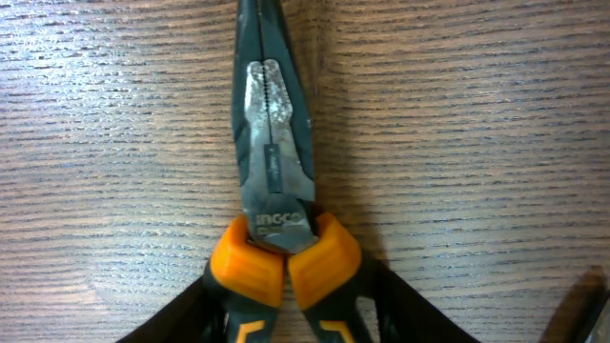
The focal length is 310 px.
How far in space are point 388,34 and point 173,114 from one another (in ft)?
0.19

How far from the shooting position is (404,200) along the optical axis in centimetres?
8.7

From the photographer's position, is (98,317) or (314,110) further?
(98,317)

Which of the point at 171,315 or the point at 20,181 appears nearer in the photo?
the point at 171,315

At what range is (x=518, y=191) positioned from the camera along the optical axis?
0.279 ft

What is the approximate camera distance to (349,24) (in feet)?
0.24

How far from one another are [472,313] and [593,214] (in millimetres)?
46

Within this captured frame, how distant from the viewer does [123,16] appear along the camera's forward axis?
0.07 meters

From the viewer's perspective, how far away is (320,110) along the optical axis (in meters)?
0.08

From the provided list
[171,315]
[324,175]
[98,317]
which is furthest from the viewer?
[98,317]

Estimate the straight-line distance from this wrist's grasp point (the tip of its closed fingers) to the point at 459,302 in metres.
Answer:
0.05

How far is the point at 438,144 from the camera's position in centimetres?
8.1

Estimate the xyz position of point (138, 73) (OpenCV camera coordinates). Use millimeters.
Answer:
(-41, -24, 78)

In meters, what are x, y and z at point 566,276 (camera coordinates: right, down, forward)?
(0.082, 0.033, 0.094)

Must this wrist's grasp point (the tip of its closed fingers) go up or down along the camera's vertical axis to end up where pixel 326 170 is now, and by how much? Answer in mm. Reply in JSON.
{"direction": "up", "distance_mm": 35}

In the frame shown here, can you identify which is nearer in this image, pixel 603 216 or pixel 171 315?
pixel 171 315

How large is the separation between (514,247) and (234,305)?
8.2 cm

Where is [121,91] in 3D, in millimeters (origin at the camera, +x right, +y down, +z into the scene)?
(-46, -20, 79)

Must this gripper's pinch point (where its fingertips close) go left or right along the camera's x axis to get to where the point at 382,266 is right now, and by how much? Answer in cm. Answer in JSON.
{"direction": "right", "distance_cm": 2.5}

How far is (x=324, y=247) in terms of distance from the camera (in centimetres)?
7.6

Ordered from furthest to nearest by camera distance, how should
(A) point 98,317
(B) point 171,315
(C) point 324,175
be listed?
(A) point 98,317 > (C) point 324,175 > (B) point 171,315

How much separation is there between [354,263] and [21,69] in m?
0.10

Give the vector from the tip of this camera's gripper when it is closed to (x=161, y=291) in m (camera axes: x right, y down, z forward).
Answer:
(-0.046, 0.005, 0.006)

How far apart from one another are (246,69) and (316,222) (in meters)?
0.04

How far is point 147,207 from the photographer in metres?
0.09

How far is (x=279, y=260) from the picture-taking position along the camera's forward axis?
0.256 ft
